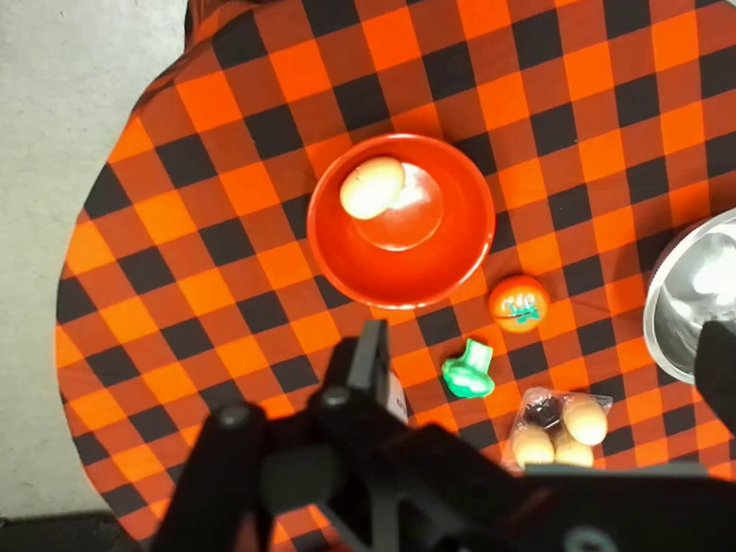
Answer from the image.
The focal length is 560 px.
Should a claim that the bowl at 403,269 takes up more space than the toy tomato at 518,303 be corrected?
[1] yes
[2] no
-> 2
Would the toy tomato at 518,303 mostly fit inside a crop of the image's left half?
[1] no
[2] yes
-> 1
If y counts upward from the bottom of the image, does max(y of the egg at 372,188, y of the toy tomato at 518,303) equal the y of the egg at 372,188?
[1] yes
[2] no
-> 1
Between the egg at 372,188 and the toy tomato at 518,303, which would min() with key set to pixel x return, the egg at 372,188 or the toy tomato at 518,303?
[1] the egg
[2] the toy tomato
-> 1
